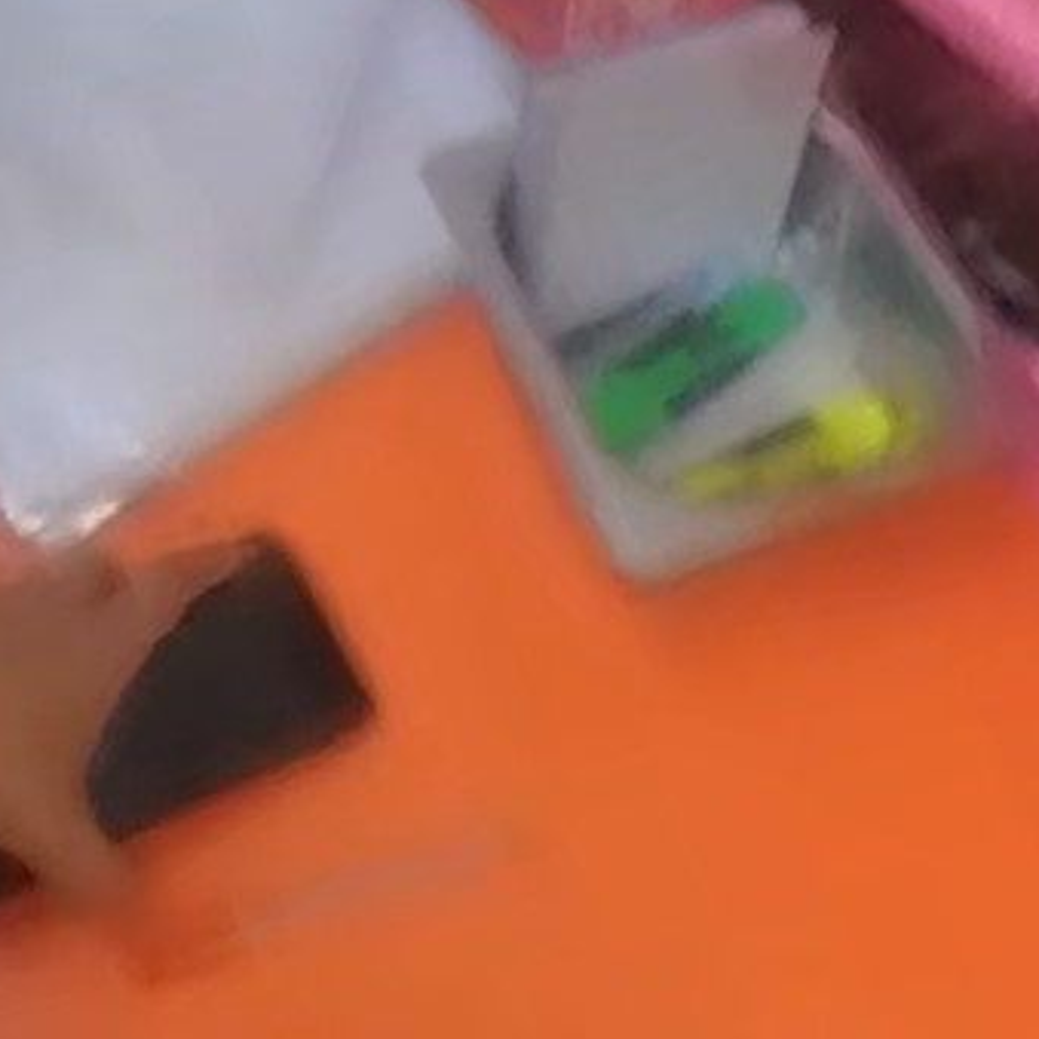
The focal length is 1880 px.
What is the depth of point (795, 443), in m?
0.668
